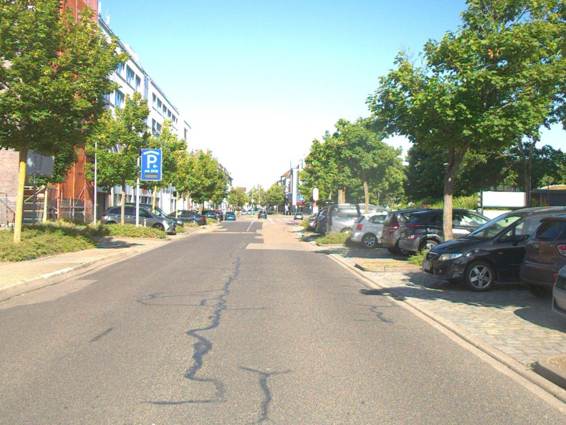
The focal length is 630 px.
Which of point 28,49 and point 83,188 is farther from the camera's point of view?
point 83,188

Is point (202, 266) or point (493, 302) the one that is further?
point (202, 266)

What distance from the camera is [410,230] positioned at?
19.5 m

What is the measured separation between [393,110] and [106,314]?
35.5 feet

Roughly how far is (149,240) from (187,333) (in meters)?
23.1

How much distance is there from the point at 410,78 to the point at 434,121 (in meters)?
1.38

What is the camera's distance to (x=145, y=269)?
16.0 metres

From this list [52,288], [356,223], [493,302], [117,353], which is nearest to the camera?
[117,353]

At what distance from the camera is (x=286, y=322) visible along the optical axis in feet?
28.0

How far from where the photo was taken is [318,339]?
7.38 m

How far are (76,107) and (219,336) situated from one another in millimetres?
10914

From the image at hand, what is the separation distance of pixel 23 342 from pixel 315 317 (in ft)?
12.8

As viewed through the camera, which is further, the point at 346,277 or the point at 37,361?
the point at 346,277

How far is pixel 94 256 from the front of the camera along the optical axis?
1787 cm

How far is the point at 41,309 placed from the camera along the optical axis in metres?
9.62

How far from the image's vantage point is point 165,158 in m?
39.1

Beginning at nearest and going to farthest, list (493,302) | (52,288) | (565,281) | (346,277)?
(565,281), (493,302), (52,288), (346,277)

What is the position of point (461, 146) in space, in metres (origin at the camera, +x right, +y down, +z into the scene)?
(4.69, -1.66, 16.48)

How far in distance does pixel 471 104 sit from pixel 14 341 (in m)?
11.8

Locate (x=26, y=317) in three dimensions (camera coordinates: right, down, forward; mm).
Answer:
(-3635, 1410, 8856)

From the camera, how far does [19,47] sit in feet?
52.4

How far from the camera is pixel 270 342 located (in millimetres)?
7163

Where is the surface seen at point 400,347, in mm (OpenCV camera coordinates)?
(1356, 1486, 7254)
